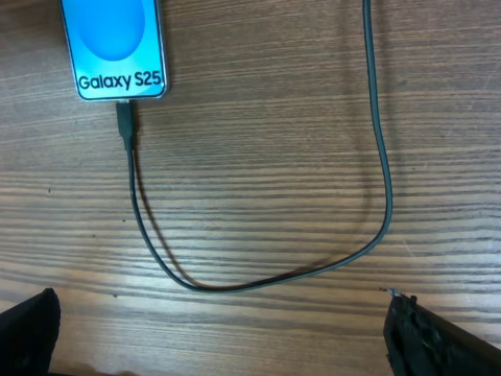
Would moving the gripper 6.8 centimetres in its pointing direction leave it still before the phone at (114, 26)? yes
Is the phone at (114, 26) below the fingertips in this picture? no
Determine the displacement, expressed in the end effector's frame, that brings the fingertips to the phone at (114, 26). left by 7.2 centimetres, up by 7.5 centimetres, forward by 16.9 centimetres
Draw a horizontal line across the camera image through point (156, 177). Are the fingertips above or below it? below
